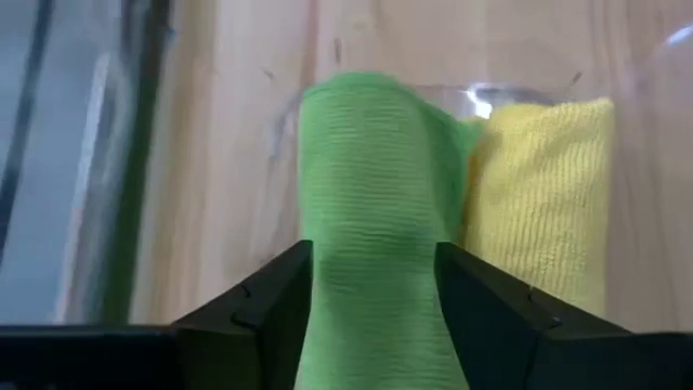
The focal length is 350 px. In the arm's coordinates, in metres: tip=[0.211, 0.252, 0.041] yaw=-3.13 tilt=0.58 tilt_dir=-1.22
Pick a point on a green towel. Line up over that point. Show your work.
Green towel: at (373, 217)
Where the gripper would land: (382, 259)
Offset right in the picture ≈ -0.003 m
Offset up in the picture ≈ 0.014 m
Picture right, in the arm's axes = (cos(yaw), sin(yaw)) = (cos(-3.13), sin(-3.13)) = (-1.000, -0.012)
Picture up, in the arm's axes = (-sin(yaw), cos(yaw)) = (0.012, -1.000)
Move = offset right × picture right + offset up × picture up = -0.003 × (-1.000, -0.012) + 0.014 × (0.012, -1.000) = (0.003, -0.014) m
Target = tip + move = (0.211, 0.252) + (0.003, -0.014) = (0.214, 0.238) m
Distance to move = √(0.003² + (-0.014)²) = 0.014 m
Already lined up (within 0.02 m)? 0.014 < 0.02, so yes
